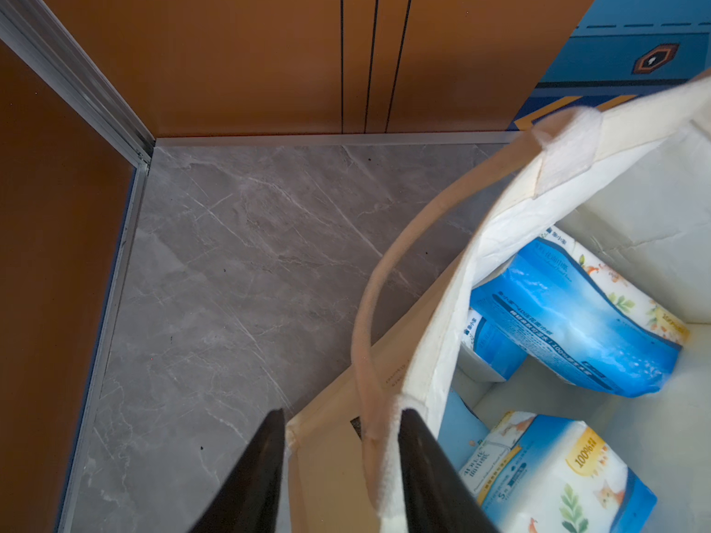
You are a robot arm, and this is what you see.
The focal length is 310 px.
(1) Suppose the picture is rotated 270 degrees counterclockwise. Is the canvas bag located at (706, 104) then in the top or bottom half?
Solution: Bottom
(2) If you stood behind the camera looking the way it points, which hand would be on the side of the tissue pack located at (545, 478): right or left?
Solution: Right
